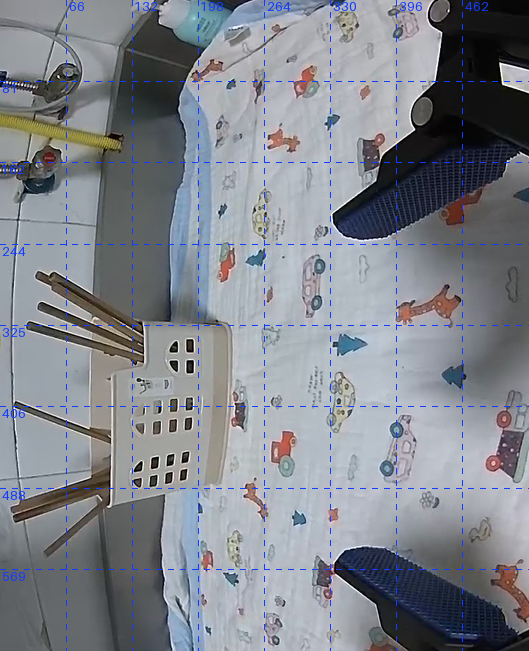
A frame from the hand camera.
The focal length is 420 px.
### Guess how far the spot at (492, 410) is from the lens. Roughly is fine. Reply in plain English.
It's about 10 in away.

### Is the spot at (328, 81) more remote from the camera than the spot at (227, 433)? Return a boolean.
false

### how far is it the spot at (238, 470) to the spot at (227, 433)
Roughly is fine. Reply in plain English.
I'd say 2 in.

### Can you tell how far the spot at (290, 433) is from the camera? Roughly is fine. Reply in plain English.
Depth: 15 in.

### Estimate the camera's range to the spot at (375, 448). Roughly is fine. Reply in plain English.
It's 12 in away.

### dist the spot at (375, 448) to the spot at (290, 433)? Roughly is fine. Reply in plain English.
I get 4 in.

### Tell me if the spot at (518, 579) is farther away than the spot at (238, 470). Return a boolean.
false

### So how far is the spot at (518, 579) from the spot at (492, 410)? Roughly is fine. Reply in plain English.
About 5 in apart.

